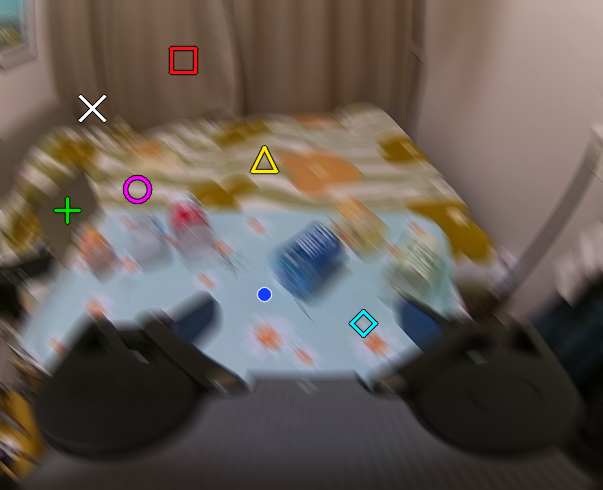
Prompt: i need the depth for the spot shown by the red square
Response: About 118 cm

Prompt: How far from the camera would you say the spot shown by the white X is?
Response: About 125 cm

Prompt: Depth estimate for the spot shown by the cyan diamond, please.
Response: About 34 cm

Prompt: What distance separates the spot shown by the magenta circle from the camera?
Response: About 92 cm

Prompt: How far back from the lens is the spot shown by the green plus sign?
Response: About 65 cm

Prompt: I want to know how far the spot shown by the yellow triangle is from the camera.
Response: About 96 cm

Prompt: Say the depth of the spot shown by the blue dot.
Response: About 38 cm

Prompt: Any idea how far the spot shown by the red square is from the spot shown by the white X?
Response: About 70 cm

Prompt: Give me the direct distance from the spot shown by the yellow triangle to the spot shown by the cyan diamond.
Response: About 76 cm

